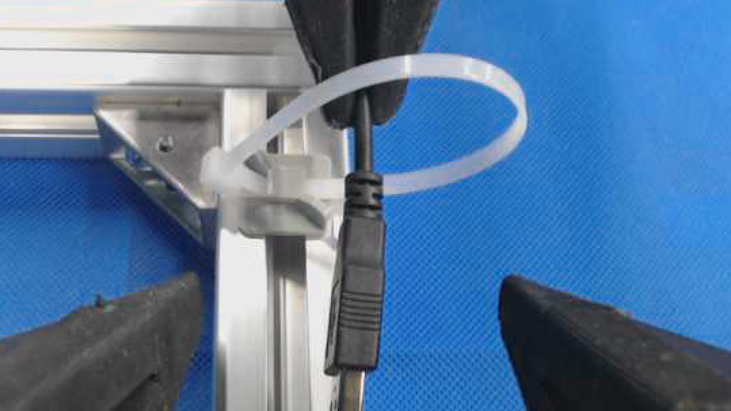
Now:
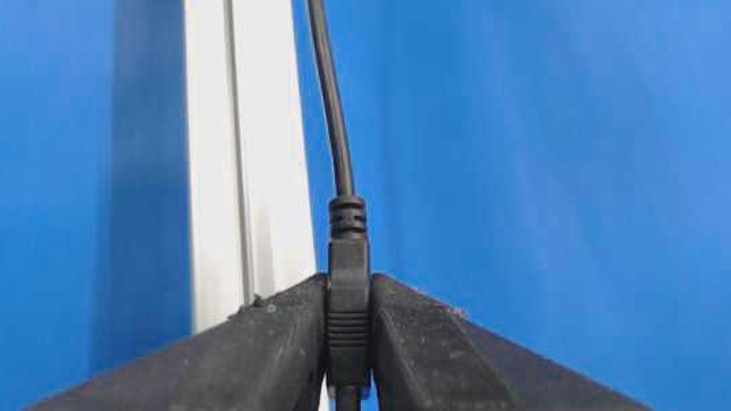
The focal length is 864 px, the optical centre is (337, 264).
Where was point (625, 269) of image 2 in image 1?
out of view
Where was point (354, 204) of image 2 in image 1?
moved
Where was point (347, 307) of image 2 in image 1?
moved
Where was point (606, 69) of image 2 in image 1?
out of view
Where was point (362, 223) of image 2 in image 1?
moved
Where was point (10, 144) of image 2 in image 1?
out of view
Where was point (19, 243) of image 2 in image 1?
out of view
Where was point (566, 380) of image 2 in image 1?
on the gripper
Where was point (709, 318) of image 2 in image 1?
out of view
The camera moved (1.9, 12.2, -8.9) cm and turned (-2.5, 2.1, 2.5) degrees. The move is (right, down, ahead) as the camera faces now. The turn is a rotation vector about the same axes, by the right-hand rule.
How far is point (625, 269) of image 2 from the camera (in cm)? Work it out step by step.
In image 1: out of view, so can't triangulate
Depth ≈ 24.9 cm
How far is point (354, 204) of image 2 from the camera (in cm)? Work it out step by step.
In image 1: it moved, so can't triangulate
Depth ≈ 16.2 cm
